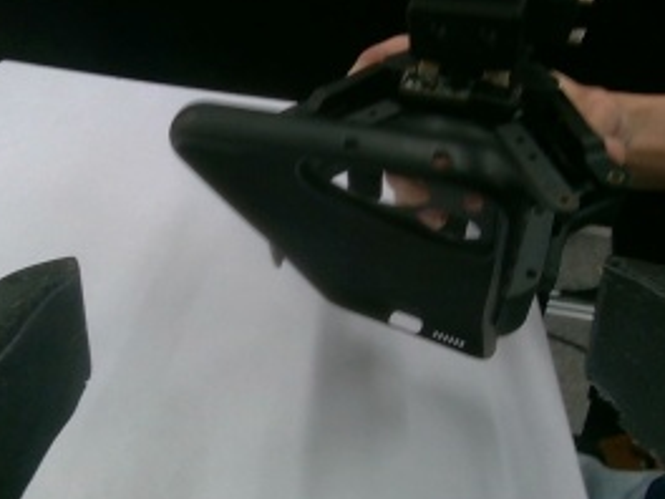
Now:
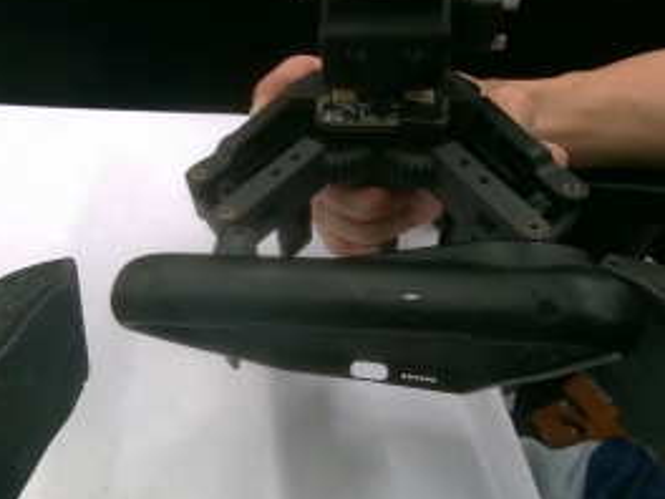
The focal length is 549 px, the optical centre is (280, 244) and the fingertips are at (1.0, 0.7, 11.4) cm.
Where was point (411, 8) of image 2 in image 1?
out of view
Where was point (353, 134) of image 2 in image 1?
[428, 103]
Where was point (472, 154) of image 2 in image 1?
[532, 137]
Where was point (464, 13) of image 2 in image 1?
[544, 4]
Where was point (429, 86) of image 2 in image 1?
[504, 69]
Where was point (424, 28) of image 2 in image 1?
[500, 11]
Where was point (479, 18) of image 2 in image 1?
[559, 11]
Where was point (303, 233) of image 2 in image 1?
[375, 190]
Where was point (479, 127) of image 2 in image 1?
[548, 116]
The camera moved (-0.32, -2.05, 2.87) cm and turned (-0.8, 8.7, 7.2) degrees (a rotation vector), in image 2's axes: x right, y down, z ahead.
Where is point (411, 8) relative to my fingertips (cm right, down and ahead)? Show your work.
Match in image 1: out of view, so can't triangulate
Depth ≈ 17.4 cm
Right of the camera = (x − centre x) × depth ÷ focal length = (411 − 280) × 17.4 ÷ 549 = 4.2 cm
Down from the camera = (y − centre y) × depth ÷ focal length = (8 − 244) × 17.4 ÷ 549 = -7.5 cm
From the fingertips = (right, down, depth) − fingertips = (4.2, -7.5, 17.4) − (1.0, 0.7, 11.4) = (3.2, -8.2, 6.0) cm
If I closed now, would that point be between the fingertips? no
